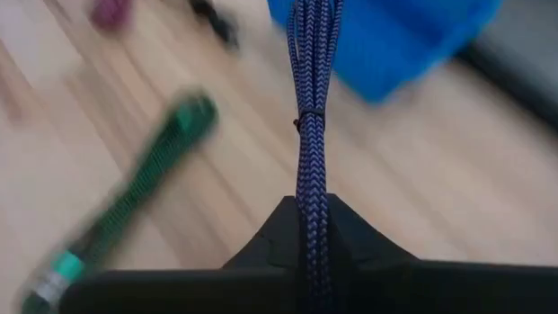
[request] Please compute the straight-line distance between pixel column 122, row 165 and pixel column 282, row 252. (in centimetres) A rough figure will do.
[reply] ~17 cm
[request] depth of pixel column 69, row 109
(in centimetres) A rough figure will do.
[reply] Looks like 21 cm.
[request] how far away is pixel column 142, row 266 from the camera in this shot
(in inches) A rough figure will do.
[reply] About 7 in from the camera.
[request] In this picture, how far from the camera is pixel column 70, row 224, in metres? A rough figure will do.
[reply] Its depth is about 0.18 m.
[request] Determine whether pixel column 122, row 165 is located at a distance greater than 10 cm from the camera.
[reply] Yep.
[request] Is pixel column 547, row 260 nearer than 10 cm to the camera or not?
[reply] Nope.
